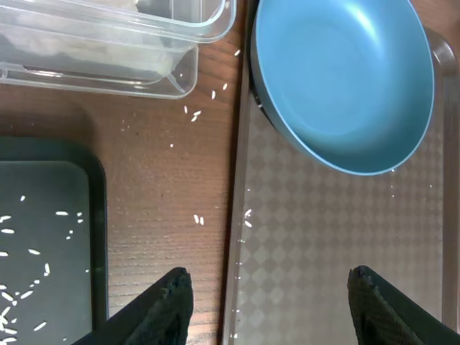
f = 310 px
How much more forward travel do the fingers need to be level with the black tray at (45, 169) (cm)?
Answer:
Around 10.9 centimetres.
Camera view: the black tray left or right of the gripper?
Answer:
Left.
